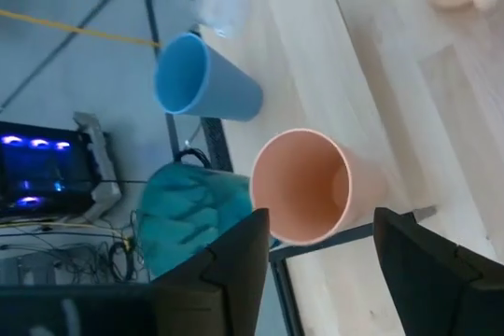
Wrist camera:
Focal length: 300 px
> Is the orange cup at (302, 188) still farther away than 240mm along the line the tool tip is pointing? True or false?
false
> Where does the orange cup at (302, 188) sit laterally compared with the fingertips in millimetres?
Compared with the fingertips, the orange cup at (302, 188) sits off to the side by 4mm to the left.
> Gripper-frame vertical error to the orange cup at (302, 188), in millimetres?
The up/down offset of the orange cup at (302, 188) from the tool axis, in the gripper's frame, is 48mm down.
